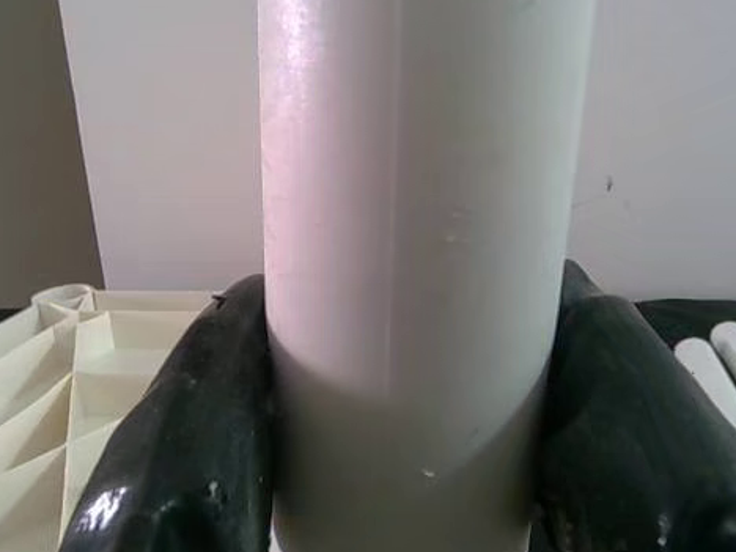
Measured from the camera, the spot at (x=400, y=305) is 6.4 cm away.
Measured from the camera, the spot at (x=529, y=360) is 7.0 cm away.
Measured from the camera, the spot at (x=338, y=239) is 6.4 cm away.
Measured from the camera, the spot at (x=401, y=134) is 6.0 cm away.
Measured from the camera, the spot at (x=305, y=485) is 7.6 cm away.
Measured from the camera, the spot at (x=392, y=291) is 6.4 cm away.
